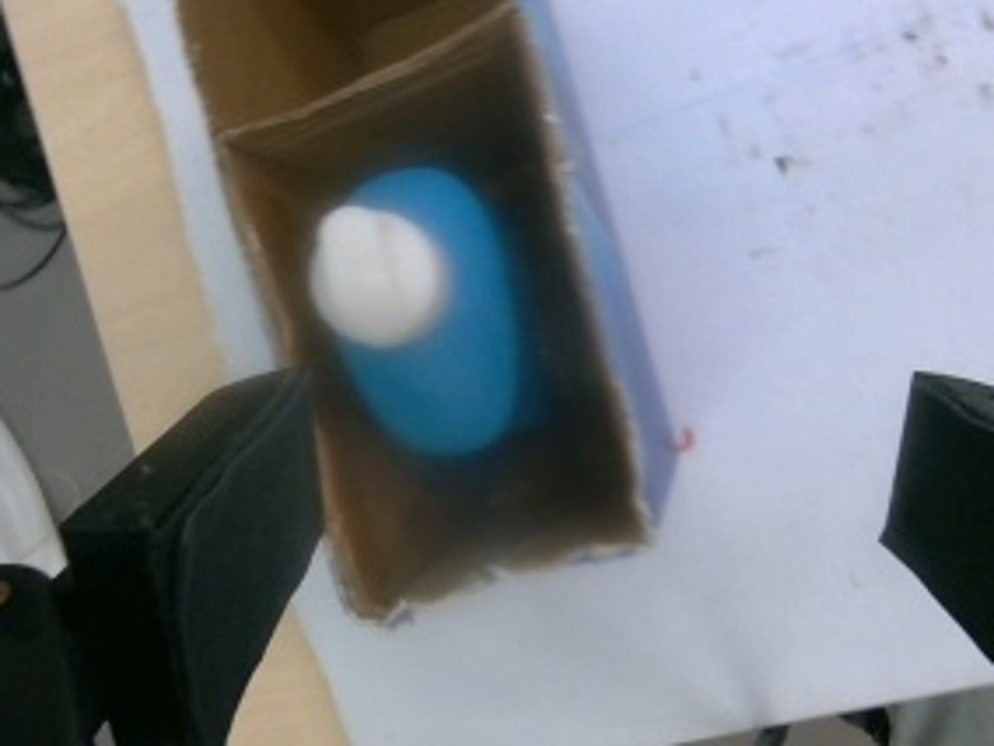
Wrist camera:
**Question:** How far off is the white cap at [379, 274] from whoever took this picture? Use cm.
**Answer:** approximately 18.1 centimeters

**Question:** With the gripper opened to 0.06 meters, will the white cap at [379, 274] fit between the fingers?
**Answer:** yes

